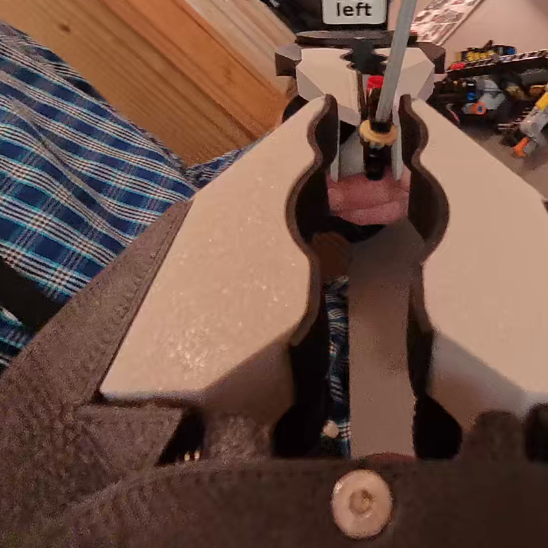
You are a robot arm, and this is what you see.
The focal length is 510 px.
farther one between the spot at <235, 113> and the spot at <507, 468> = spot at <235, 113>
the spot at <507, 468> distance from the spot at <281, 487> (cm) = 2.3
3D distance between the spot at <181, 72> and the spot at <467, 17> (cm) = 38.3
